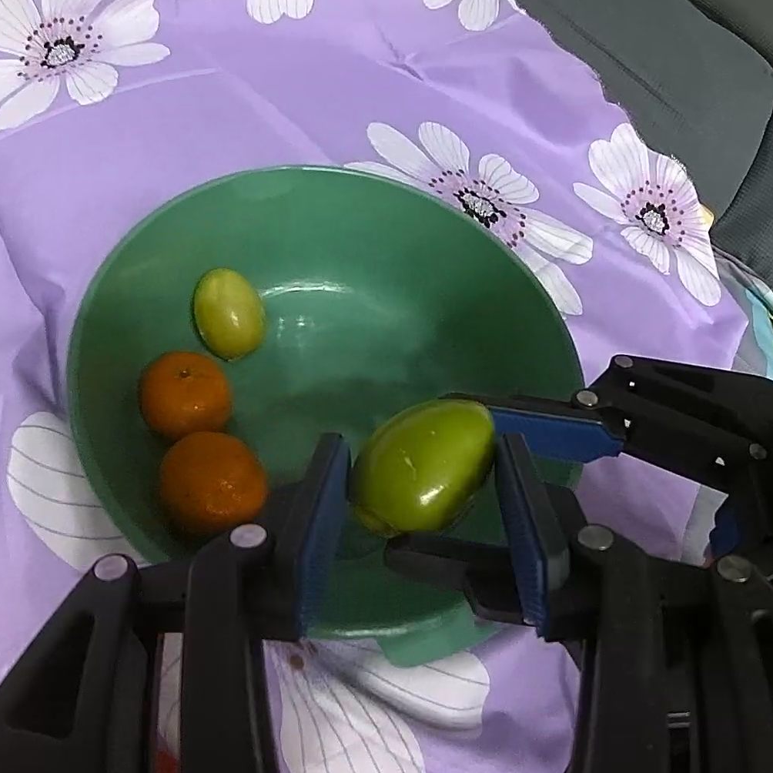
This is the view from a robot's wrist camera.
Identify whichever of the bowl at [394, 303] and the fruit at [419, 470] lies farther from the camera. Answer in a sentence. -> In terms of distance to the camera, between the bowl at [394, 303] and the fruit at [419, 470] the larger belongs to the bowl.
How wide should I open the fingers to get around the fruit at [419, 470]? Answer in a sentence. -> To fit around the fruit at [419, 470], the fingers should spread 3.3 centimeters.
